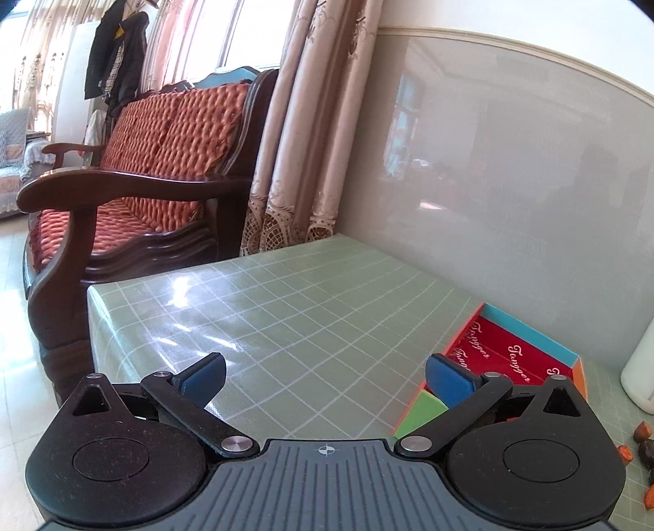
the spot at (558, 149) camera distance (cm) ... 40.5
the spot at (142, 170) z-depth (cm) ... 98.7
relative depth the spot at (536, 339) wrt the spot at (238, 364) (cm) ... 7.2
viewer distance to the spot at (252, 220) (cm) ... 67.2
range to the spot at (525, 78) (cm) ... 39.8
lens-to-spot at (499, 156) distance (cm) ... 48.3
